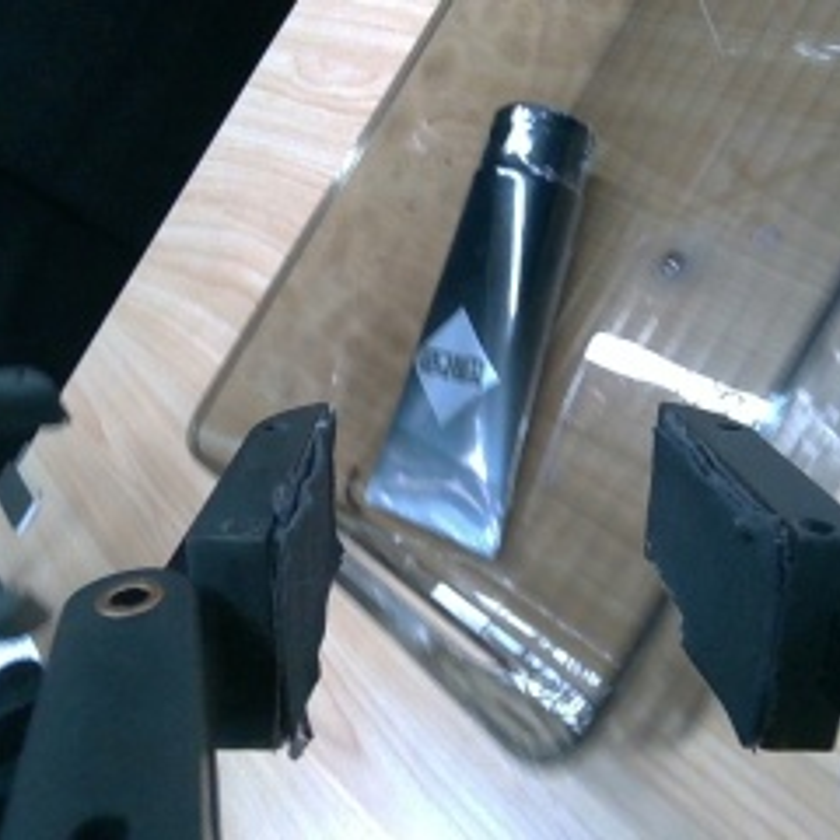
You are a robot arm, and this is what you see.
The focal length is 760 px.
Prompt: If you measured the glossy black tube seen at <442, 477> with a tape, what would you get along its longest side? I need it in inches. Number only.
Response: 5.6

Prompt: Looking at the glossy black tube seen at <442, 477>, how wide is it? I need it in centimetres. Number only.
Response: 4.1

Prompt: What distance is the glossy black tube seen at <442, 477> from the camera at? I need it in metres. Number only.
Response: 0.254

